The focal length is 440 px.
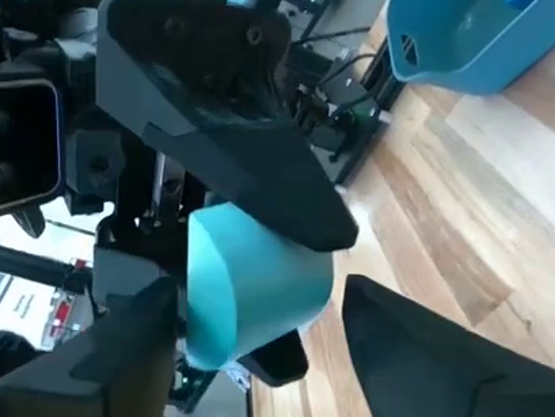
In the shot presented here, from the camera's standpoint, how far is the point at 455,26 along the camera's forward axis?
0.453 meters

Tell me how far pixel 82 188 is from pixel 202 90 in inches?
2.35

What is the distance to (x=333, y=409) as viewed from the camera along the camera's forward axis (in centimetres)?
45.3

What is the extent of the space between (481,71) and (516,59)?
24 millimetres

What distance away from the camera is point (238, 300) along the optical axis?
0.284 ft

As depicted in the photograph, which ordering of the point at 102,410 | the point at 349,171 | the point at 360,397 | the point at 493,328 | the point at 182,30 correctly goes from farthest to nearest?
the point at 349,171 > the point at 360,397 > the point at 493,328 > the point at 182,30 > the point at 102,410

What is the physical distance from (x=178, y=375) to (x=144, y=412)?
85.9 cm

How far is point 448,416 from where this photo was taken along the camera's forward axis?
6.9 cm

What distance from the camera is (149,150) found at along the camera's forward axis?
0.151 meters

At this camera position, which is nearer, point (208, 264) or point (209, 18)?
point (208, 264)

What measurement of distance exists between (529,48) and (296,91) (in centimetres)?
27.1

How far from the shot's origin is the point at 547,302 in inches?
11.57

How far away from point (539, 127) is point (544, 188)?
5.1cm

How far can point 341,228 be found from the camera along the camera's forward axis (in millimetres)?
90

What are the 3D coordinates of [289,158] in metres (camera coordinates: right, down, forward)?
(0.002, -0.011, 0.098)

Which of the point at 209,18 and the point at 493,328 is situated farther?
the point at 493,328

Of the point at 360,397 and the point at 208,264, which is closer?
the point at 208,264

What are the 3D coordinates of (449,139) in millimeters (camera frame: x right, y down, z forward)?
(156, -63, 430)

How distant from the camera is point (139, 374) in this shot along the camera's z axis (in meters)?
0.072

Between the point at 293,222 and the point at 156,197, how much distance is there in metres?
0.083

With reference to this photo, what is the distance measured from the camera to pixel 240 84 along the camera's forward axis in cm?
12.4

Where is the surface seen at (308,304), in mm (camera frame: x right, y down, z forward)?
(6, 21, 96)

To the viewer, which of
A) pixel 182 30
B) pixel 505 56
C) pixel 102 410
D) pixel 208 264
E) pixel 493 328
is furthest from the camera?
pixel 505 56
